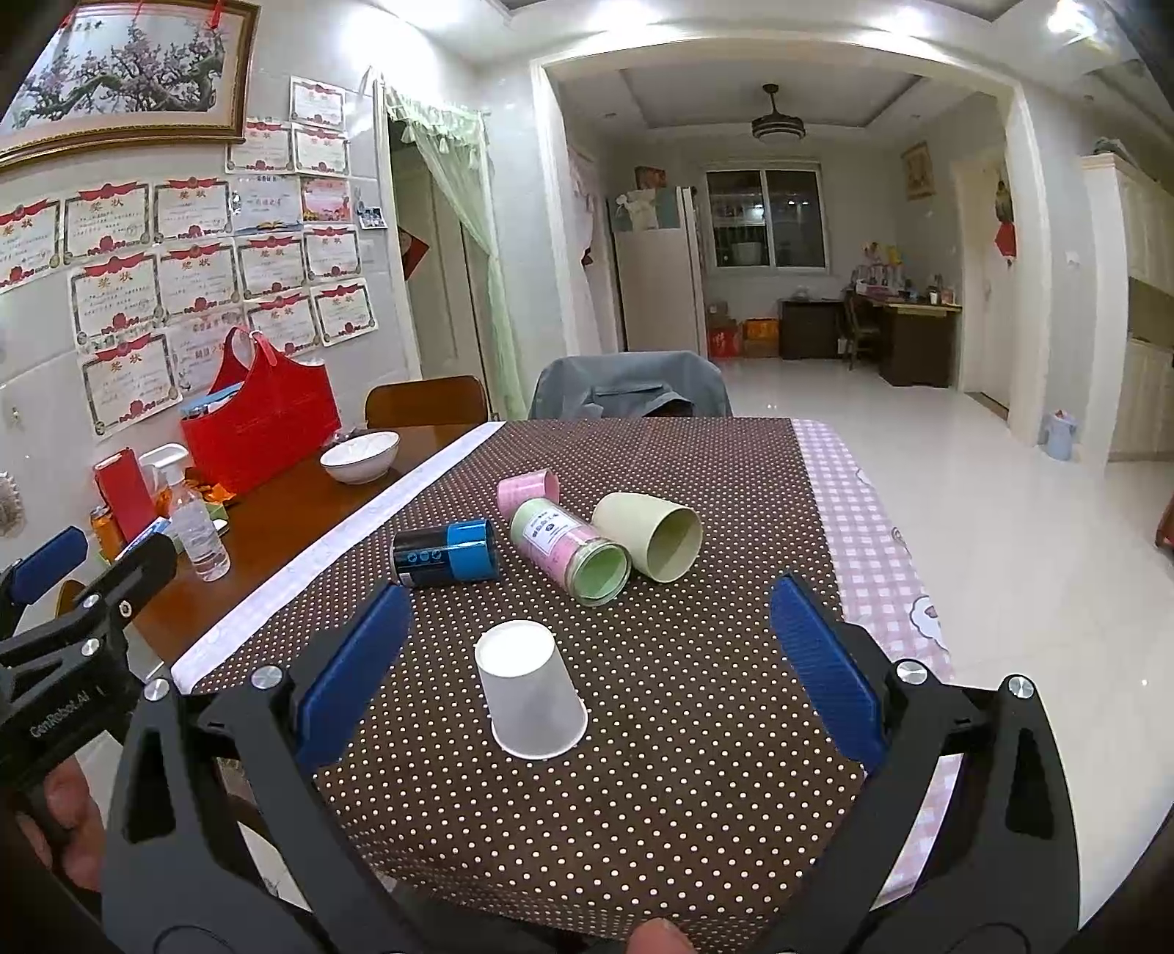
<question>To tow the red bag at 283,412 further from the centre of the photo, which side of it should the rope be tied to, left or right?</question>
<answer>left</answer>
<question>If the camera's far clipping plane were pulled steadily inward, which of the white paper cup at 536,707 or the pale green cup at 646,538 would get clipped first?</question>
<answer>the pale green cup</answer>
